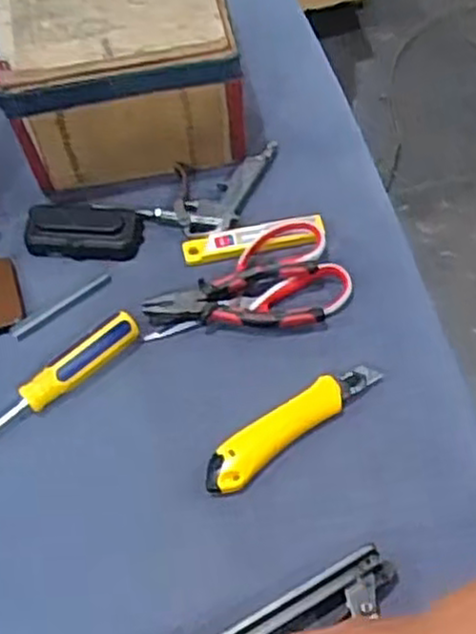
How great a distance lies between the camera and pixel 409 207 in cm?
171.9

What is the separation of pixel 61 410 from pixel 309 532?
0.758 ft

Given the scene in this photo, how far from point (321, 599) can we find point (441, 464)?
0.510 ft

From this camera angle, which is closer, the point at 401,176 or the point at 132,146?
the point at 132,146

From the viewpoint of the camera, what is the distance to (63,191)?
0.779 meters

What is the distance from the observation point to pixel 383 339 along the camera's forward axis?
661mm

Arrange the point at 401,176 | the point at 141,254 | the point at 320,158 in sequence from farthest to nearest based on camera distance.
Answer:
the point at 401,176
the point at 320,158
the point at 141,254

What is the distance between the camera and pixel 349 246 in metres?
0.725

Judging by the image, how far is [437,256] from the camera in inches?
64.81

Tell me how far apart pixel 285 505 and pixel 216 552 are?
0.216 ft

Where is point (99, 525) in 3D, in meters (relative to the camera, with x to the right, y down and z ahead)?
(-0.110, 0.166, 0.583)

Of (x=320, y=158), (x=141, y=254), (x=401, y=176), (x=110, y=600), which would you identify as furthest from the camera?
(x=401, y=176)

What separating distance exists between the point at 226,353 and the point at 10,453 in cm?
19.9

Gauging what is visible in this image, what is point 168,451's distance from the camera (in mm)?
608

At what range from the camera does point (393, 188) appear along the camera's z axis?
1.773 meters

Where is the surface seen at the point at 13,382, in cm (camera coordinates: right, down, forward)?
(-19.0, 5.7, 64.1)

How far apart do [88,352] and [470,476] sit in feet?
1.104

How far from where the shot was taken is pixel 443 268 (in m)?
1.629

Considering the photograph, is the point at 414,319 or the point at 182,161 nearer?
the point at 414,319

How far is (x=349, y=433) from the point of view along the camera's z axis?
60.8cm

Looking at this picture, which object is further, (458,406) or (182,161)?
(182,161)

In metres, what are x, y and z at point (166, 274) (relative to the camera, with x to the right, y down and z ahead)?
(-0.065, -0.038, 0.702)

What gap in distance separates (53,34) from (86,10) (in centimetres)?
4.3
